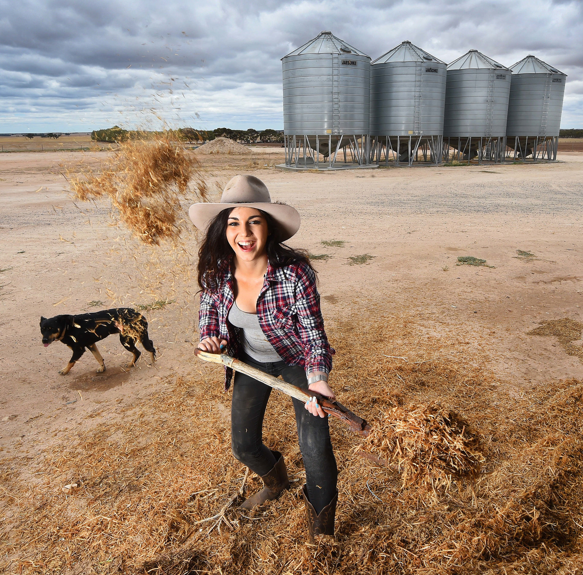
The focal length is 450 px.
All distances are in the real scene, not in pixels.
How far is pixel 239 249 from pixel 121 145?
2.16 meters

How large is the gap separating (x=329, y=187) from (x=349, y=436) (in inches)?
669

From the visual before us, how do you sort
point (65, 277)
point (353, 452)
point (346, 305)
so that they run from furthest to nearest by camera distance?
point (65, 277)
point (346, 305)
point (353, 452)

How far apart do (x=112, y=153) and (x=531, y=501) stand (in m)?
4.37

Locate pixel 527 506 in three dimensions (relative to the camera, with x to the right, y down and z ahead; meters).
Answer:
(1.51, 1.40, 3.00)

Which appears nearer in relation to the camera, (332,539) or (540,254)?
(332,539)

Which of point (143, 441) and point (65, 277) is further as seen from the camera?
point (65, 277)

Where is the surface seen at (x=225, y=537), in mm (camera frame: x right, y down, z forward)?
(-411, 1550, 2886)

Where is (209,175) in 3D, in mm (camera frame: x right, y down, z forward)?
(-996, -1362, 5402)

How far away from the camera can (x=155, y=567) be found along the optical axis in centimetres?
267

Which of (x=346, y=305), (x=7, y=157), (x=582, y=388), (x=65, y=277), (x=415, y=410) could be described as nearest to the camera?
(x=415, y=410)

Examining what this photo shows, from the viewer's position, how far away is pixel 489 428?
3.90m

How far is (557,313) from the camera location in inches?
254

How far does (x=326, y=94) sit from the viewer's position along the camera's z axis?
25.4m

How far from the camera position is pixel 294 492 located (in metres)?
3.24

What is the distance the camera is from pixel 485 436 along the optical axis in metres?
3.77

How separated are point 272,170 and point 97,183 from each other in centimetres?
2465

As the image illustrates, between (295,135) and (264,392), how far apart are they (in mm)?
26430

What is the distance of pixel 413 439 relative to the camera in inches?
94.0

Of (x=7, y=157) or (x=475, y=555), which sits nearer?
(x=475, y=555)

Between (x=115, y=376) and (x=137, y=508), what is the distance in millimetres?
2203

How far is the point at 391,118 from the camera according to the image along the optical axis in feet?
95.2

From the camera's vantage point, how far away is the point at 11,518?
314cm
